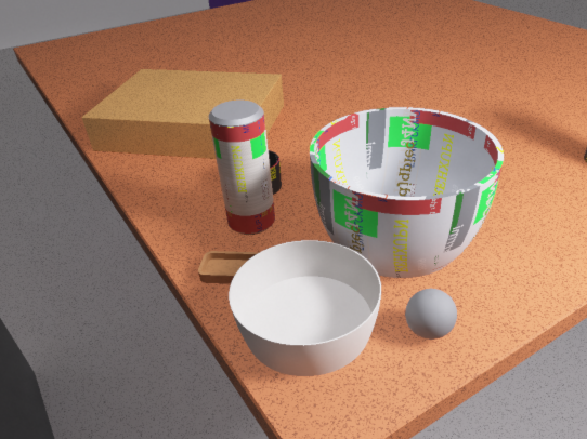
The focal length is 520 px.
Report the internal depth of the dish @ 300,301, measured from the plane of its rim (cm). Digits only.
4
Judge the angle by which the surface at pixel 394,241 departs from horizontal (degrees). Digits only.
82
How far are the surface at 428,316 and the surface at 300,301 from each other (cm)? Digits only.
12
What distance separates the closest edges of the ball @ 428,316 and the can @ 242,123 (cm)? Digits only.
19
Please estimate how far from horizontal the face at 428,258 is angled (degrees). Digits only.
72
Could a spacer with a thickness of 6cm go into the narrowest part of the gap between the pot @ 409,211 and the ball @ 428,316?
No.
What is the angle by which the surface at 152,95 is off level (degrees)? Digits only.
0
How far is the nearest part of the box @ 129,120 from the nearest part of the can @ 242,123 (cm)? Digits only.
11
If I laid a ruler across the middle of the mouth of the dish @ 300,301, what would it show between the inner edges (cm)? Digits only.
12
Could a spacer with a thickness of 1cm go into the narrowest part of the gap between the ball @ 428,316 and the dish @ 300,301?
Yes.
